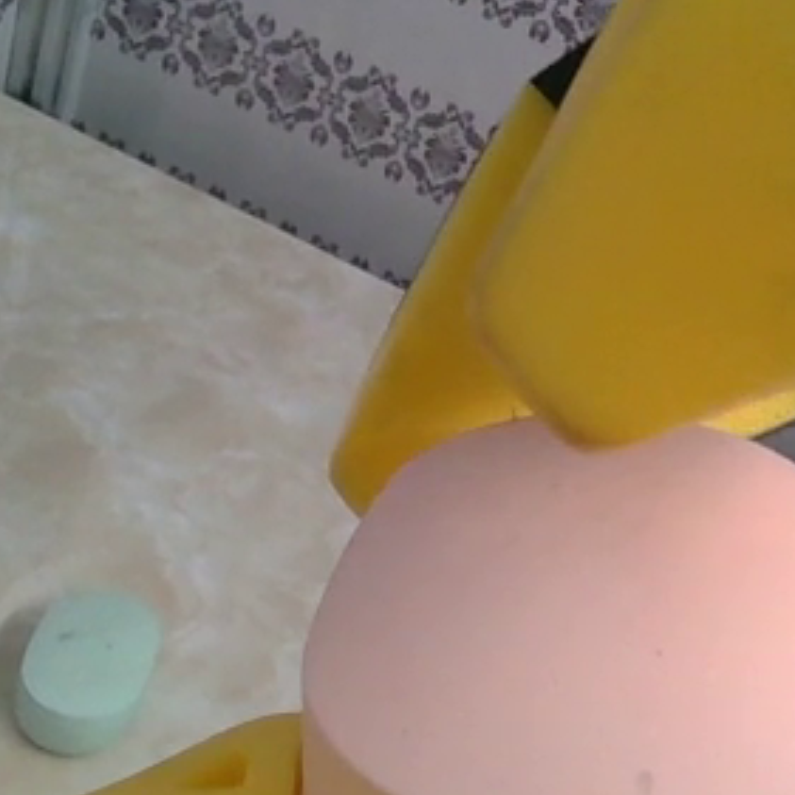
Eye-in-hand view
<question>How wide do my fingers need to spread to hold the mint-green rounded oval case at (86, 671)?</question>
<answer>Approximately 40 millimetres.</answer>
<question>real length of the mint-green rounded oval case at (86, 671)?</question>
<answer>Estimated 58 millimetres.</answer>
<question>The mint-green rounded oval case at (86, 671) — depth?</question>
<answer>That's 369 millimetres.</answer>
